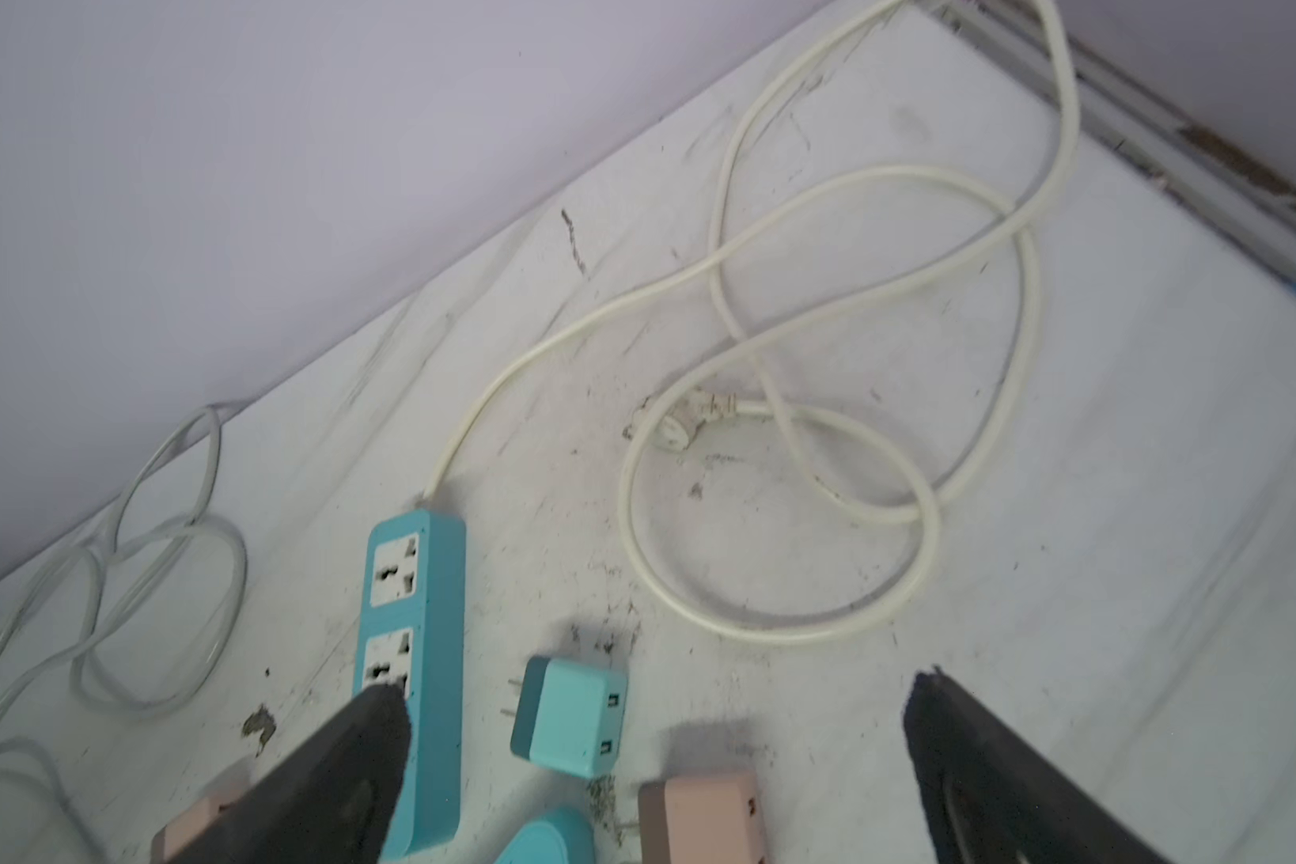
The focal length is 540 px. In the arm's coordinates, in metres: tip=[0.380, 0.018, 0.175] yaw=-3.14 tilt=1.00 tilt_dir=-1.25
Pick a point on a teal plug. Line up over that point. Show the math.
Teal plug: pixel (568, 721)
Spot straight below the gripper: (815, 692)
Offset right in the image: about -0.106 m
Offset up in the image: about -0.010 m
Image right, in the arm's axes = (cos(yaw), sin(yaw)) = (cos(-3.14), sin(-3.14)) = (-1.000, -0.002)
Image up, in the arm's axes = (-sin(yaw), cos(yaw)) = (0.002, -1.000)
Move = offset right * image right + offset up * image up = -0.106 * (-1.000, -0.002) + (-0.010) * (0.002, -1.000) = (0.106, 0.010) m
Goal = tip + move = (0.380, 0.018) + (0.106, 0.010) = (0.486, 0.028) m
Length of the move = sqrt(0.106^2 + 0.010^2) = 0.106 m
Lined up before moving (within 0.02 m)? 0.106 >= 0.02, so no
